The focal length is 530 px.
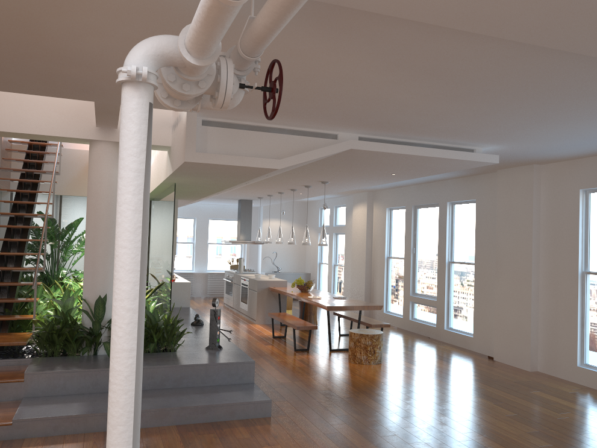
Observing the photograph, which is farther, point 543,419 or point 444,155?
point 444,155

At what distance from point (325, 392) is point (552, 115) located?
3487mm

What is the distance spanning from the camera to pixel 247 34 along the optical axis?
7.04ft

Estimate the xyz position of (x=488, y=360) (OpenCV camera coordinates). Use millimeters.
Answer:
(2697, 1928, 7555)

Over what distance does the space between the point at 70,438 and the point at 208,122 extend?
2.89m

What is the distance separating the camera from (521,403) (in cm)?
549

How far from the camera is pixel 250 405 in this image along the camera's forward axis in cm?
478

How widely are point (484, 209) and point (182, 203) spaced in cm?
564

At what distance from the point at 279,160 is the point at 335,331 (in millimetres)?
5324

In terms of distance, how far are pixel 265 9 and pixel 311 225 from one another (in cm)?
1292

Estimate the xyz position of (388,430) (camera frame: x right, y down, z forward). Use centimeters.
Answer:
(77, 177, 459)

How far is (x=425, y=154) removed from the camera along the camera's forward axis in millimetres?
5562

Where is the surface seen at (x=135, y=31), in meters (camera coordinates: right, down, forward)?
(-0.89, -1.05, 2.91)

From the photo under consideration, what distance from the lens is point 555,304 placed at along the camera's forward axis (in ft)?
22.1

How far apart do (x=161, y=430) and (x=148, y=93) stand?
344 centimetres

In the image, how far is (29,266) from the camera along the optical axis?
9.22 metres

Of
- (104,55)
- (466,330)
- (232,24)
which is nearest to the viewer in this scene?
(232,24)

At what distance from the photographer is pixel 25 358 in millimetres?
5229

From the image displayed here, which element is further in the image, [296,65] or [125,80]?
[296,65]

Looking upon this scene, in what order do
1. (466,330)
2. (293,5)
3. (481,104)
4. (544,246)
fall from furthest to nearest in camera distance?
(466,330), (544,246), (481,104), (293,5)

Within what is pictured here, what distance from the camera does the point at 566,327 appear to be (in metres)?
6.56

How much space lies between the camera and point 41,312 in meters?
6.84
